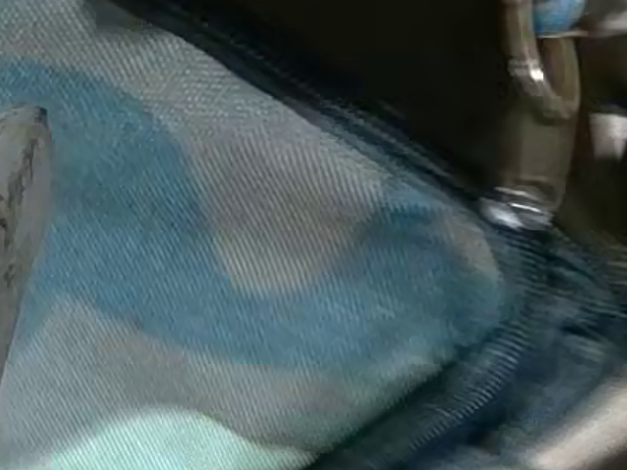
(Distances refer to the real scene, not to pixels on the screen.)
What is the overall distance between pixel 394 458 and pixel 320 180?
0.293ft

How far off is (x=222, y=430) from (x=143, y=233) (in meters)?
0.065

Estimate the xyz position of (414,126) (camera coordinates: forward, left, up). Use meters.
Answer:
(0.157, -0.018, 0.019)

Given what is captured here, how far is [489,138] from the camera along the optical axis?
166mm

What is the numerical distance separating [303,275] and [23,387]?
8.3 cm

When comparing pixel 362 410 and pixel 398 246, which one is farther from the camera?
pixel 362 410

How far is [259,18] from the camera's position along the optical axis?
5.87 inches

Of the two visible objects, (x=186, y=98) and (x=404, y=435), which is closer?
(x=186, y=98)

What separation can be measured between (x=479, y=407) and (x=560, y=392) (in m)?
0.018

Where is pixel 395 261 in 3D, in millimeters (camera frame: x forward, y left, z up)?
(175, -16, -5)

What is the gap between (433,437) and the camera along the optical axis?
0.215 m

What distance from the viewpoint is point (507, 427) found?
210 millimetres

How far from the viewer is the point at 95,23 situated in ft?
0.485

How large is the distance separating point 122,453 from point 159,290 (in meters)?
0.064

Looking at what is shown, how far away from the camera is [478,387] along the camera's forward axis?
0.650 ft

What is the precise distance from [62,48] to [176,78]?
0.065 feet

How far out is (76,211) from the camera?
18.0cm

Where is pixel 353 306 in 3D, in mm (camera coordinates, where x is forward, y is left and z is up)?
(187, -9, -15)

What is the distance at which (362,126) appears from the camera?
155 mm

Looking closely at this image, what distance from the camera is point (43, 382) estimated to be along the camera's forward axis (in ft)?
0.721
